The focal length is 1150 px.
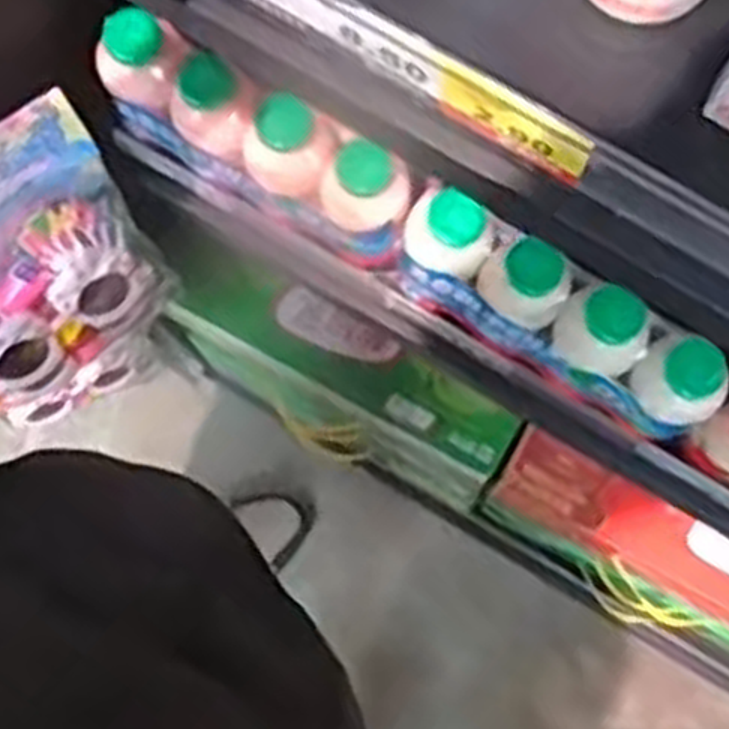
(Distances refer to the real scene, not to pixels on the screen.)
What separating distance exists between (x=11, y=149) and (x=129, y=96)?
7.6 cm

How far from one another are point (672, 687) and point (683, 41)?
1.051m

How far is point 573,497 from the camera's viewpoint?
0.945 meters

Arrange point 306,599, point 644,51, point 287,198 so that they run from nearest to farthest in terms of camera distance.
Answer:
point 644,51, point 287,198, point 306,599

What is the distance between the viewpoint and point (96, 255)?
0.778 m

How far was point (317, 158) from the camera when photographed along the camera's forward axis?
67.3cm

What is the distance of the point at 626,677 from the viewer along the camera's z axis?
4.515 feet

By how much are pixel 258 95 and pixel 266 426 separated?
2.507 feet

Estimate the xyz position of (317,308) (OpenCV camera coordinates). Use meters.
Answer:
(-0.039, -0.048, 0.972)

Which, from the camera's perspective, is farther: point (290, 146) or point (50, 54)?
point (50, 54)

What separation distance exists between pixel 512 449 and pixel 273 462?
48.5 centimetres

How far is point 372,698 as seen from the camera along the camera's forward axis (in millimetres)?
1377

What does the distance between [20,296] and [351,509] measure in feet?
2.257

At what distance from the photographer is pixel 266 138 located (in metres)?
0.676

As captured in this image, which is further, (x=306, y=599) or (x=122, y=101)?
(x=306, y=599)

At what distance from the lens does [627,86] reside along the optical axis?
431mm

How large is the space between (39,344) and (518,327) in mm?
333

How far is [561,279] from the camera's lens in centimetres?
65.2

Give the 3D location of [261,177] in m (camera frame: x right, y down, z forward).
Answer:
(-0.062, -0.113, 0.699)

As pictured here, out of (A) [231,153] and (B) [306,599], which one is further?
(B) [306,599]

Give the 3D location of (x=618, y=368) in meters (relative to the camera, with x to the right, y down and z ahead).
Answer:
(0.149, 0.002, 0.667)

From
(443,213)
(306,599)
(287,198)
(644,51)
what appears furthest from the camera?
(306,599)

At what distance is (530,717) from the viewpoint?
1444 millimetres
